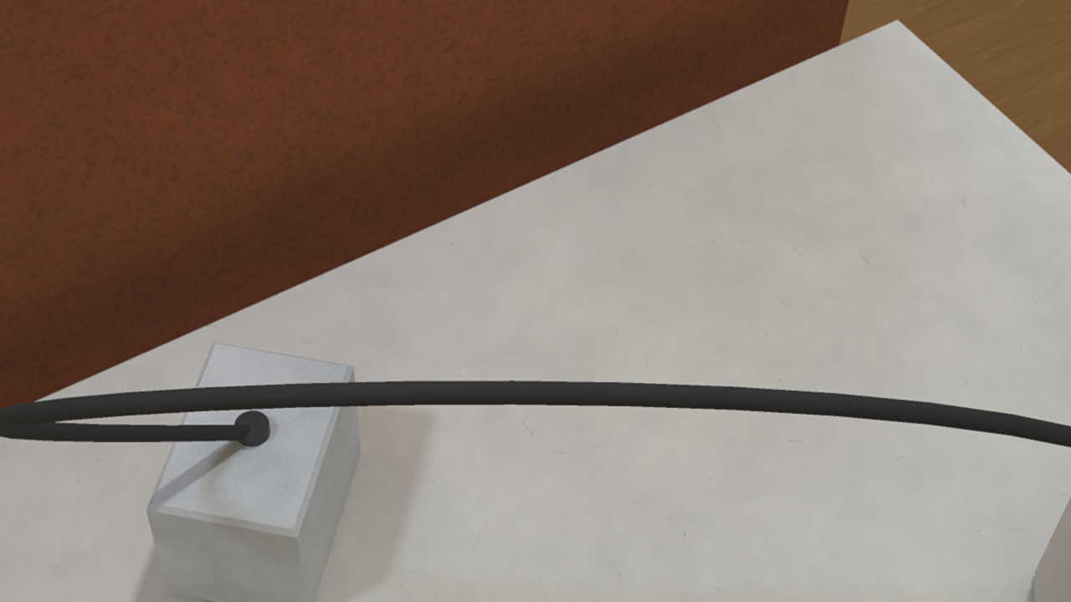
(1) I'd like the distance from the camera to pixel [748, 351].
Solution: 76.1 centimeters
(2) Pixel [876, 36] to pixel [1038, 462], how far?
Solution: 26.2 centimeters
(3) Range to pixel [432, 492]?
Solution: 70.9 centimeters
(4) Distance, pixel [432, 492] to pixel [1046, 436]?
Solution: 29.4 centimeters
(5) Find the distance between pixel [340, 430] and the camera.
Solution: 67.0 centimeters
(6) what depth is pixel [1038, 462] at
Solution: 72.8 centimeters
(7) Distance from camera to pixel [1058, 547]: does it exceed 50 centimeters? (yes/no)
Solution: yes
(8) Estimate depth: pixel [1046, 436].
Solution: 48.1 centimeters
